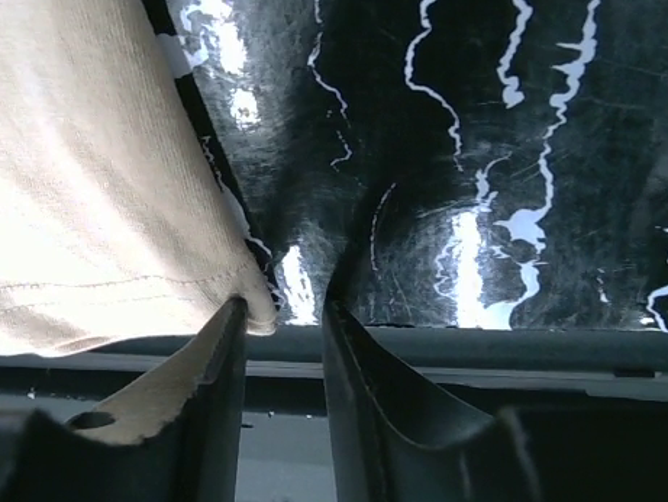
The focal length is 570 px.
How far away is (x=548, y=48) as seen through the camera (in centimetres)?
9.8

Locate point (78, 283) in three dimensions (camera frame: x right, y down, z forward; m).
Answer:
(-0.070, 0.009, 0.150)

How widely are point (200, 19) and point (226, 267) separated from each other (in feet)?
0.193

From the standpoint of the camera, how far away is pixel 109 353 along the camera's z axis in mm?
193

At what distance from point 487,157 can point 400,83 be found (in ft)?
0.076

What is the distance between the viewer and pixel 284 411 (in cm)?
18.7

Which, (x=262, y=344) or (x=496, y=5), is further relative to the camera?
(x=262, y=344)

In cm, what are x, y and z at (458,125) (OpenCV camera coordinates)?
(2.3, -2.4, 10.9)

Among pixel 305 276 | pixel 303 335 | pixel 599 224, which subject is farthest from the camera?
pixel 303 335

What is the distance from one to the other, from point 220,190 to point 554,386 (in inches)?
4.43

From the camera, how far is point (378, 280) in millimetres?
141

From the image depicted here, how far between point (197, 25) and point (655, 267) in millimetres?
107

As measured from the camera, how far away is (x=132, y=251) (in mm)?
137

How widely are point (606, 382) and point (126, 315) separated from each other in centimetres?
13.5

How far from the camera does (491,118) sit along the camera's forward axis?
0.353ft

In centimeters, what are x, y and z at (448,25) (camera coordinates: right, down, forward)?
(1.9, -3.8, 9.7)

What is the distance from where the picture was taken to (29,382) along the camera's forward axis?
20.5cm

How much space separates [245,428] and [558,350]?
10.5cm

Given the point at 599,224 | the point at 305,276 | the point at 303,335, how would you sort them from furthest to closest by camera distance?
the point at 303,335
the point at 305,276
the point at 599,224

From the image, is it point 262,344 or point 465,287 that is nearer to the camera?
point 465,287

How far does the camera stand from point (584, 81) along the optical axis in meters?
0.101

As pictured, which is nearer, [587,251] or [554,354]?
[587,251]

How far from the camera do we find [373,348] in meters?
0.110
